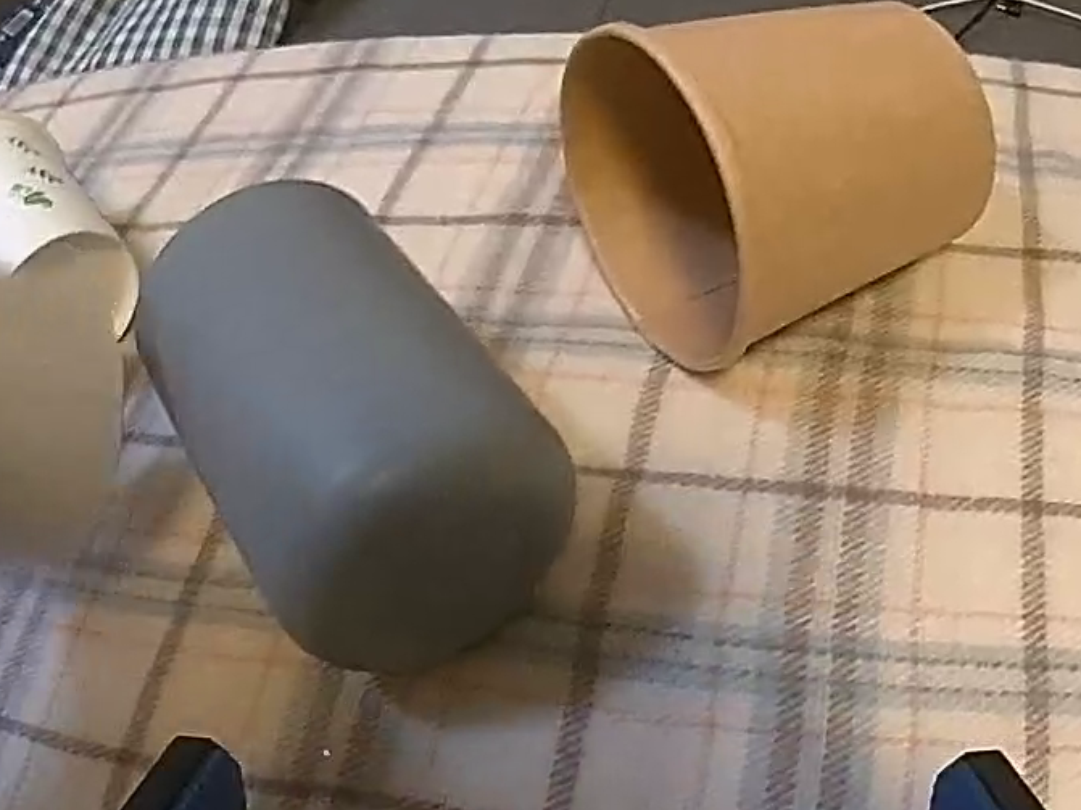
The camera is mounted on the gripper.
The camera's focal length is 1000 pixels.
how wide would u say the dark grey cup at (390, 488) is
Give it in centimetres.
I'd put it at 6.4 cm.
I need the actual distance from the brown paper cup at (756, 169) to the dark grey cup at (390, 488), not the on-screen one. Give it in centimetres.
Best guess: 10.0 cm.
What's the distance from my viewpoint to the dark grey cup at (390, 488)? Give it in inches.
The depth is 6.8 in.
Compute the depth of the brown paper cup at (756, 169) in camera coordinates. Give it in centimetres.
That's 19.9 cm.
